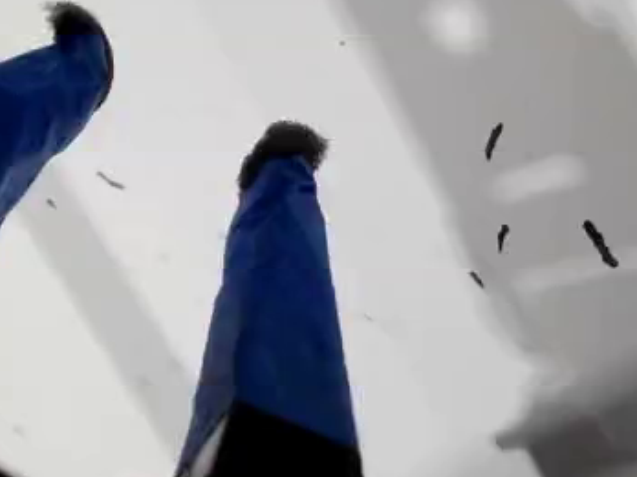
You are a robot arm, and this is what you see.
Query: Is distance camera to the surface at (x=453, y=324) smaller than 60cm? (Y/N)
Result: Y.
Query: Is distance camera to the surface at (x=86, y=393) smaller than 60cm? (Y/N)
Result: Y.
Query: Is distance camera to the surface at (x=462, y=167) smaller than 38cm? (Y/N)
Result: Y.
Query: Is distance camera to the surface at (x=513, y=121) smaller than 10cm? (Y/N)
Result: N.
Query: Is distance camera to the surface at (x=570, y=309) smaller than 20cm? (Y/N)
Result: N.
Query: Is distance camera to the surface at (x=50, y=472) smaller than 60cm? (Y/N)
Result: Y.
